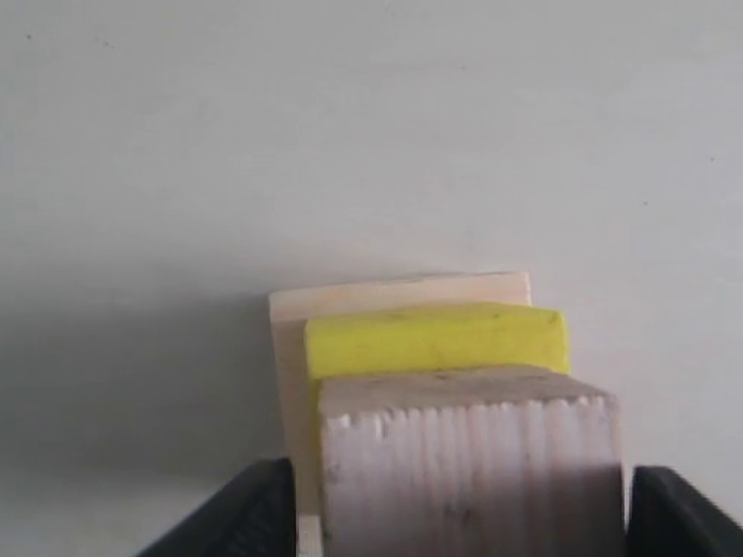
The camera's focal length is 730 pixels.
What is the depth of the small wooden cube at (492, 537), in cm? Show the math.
True size ≈ 4.7 cm
Edge pixels: (325, 543), (622, 534)
Size in pixels = √((622 − 325)² + (543 − 534)²) = 297 px
Distance from the camera = focal length × true size / size in pixels = 730 × 4.7 / 297 = 11.6 cm
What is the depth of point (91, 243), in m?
0.275
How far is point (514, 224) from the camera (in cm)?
31.0
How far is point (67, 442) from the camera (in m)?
0.277
